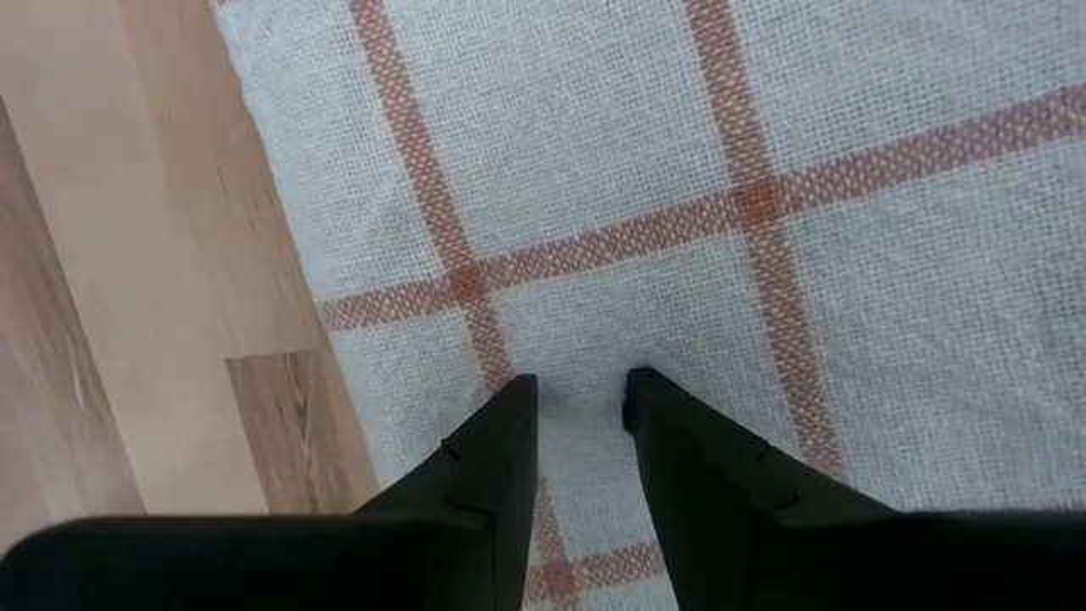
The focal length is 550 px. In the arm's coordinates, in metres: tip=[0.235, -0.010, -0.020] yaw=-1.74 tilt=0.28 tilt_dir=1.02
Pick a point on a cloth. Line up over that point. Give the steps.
Cloth: pixel (737, 192)
Spot straight below the gripper: (593, 400)
Error right in the image ≈ 0.024 m
Error up in the image ≈ 0.041 m
Image right, in the arm's axes = (cos(yaw), sin(yaw)) = (cos(-1.74), sin(-1.74)) = (-0.168, -0.986)
Image up, in the arm's axes = (-sin(yaw), cos(yaw)) = (0.986, -0.168)
Move = error right · image right + error up · image up = 0.024 · (-0.168, -0.986) + 0.041 · (0.986, -0.168) = (0.036, -0.031) m
Target = tip + move = (0.235, -0.010) + (0.036, -0.031) = (0.271, -0.041) m
Length of the move = √(0.036² + (-0.031)²) = 0.048 m
Lined up to begin with (within 0.02 m)? 0.048 ≥ 0.02, so no
